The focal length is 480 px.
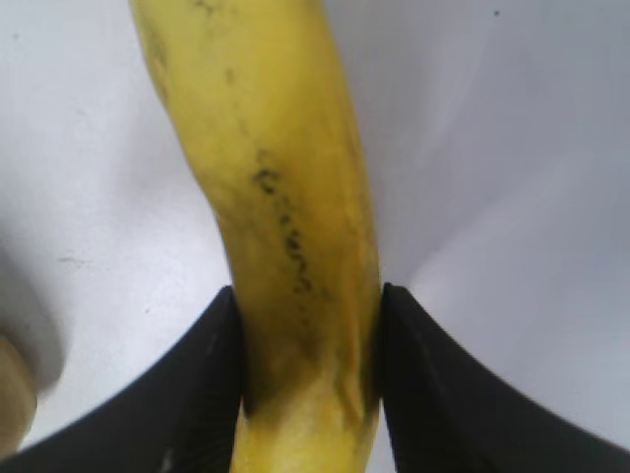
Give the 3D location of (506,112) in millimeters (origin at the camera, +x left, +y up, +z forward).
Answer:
(-53, 30, 137)

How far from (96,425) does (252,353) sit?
1.61 inches

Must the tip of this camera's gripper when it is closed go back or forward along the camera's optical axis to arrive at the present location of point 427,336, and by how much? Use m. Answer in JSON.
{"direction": "back", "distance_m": 0.029}

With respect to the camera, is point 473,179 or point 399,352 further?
point 473,179

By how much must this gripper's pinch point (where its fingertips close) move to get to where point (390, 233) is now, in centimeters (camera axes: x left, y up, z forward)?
(-2.4, 2.1, 2.9)

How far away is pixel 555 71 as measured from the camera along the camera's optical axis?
5.23 inches

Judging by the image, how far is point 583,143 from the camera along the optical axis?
0.140 meters

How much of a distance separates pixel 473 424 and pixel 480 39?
102mm

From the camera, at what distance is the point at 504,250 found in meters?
0.153

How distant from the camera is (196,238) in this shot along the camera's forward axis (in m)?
0.151

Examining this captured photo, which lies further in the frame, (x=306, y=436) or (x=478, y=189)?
(x=478, y=189)

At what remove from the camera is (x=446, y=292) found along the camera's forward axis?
15.9 cm

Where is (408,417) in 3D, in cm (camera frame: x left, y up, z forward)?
(-1.7, -3.8, 9.2)

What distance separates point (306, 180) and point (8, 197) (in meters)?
0.106

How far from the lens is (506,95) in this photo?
13.5 centimetres

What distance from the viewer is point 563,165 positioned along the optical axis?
14.2 centimetres

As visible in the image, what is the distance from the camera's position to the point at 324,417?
102 mm

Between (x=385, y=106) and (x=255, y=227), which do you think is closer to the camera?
(x=255, y=227)

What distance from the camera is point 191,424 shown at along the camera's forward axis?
0.222ft

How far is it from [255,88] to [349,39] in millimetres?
52

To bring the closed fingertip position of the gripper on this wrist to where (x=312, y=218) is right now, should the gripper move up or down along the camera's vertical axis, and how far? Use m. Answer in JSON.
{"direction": "up", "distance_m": 0.026}

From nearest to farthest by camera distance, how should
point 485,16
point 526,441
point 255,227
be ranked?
1. point 526,441
2. point 255,227
3. point 485,16

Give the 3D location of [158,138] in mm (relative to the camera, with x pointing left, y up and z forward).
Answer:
(46, 23, 140)

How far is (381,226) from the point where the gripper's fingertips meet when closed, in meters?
0.042

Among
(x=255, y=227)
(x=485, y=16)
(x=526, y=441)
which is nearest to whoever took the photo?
(x=526, y=441)

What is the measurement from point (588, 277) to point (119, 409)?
146 mm

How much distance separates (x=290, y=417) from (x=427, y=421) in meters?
0.035
